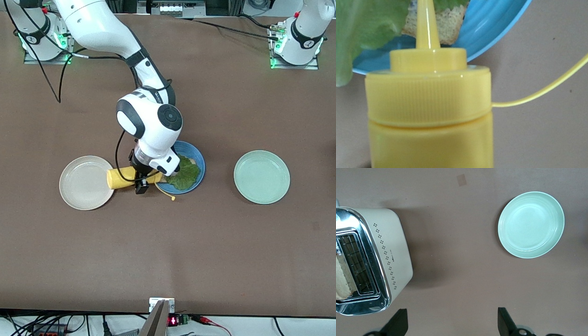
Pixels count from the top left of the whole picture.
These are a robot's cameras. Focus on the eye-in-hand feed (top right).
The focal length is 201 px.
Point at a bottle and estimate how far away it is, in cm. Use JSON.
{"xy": [430, 139], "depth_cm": 6.8}
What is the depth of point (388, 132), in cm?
7.0
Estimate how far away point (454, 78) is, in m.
0.07
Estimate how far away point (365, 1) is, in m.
0.12
